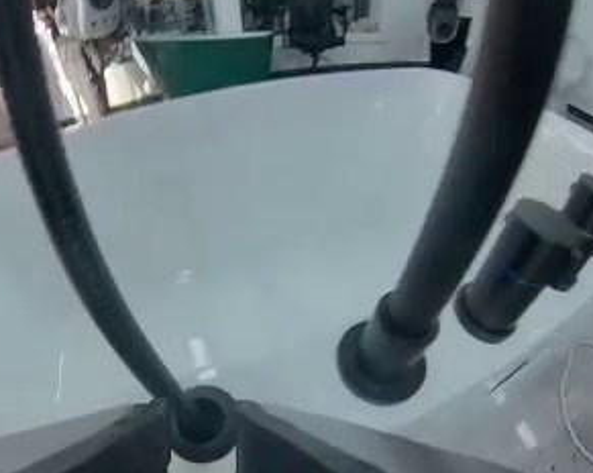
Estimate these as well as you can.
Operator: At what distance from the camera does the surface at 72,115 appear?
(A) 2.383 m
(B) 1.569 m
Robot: A
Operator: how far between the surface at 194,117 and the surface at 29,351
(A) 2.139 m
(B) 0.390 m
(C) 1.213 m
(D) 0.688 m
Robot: D
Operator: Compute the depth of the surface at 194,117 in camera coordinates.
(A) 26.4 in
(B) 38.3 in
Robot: A
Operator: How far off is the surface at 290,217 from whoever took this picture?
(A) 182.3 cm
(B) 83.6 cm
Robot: B
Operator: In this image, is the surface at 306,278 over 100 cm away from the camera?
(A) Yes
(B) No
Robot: B
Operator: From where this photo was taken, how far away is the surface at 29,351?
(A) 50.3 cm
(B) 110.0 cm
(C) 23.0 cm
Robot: A
